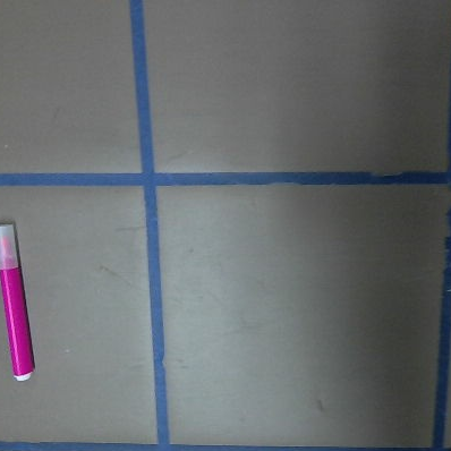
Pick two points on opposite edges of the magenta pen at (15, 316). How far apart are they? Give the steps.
Actual size: about 13.5 cm
Endpoints: (3, 225), (25, 380)
Size in the image = sqrt((25 - 3)^2 + (380 - 225)^2) = 157 px
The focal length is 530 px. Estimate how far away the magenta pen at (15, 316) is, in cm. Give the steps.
Distance from the camera = focal length * actual size / size in the image = 530 * 13.5 / 157 = 45.6 cm
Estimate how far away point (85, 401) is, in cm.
47.0
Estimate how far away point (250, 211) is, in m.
0.427
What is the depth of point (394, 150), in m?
0.412
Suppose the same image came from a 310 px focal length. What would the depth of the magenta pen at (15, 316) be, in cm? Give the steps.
Distance from the camera = focal length * actual size / size in the image = 310 * 13.5 / 157 = 26.7 cm
